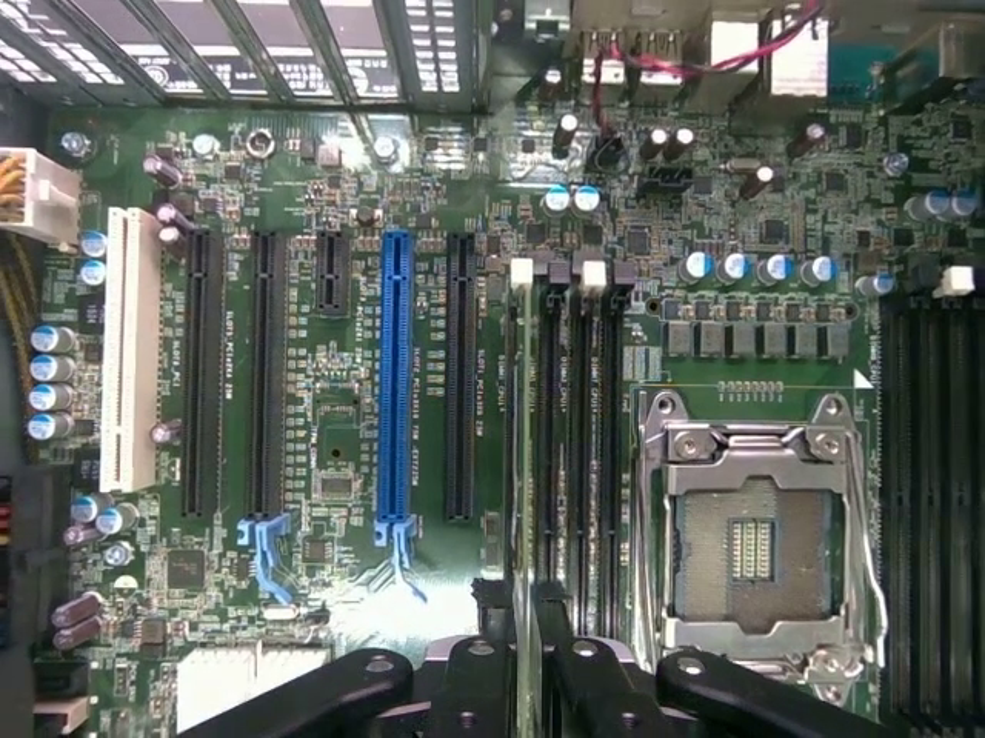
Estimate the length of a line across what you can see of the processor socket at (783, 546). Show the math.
Real span ≈ 7.8 cm
Endpoints: (633, 543), (870, 548)
Span in pixels = √((870 - 633)² + (548 - 543)²) = 237 px
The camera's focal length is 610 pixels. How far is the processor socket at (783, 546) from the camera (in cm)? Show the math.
Distance = focal length · real span / span in pixels = 610 · 7.8 / 237 = 20.1 cm
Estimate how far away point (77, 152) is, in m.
0.196
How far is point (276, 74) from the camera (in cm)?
18.1
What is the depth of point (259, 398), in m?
0.195
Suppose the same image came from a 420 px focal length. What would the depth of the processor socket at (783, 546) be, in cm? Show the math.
Distance = focal length · real span / span in pixels = 420 · 7.8 / 237 = 13.8 cm
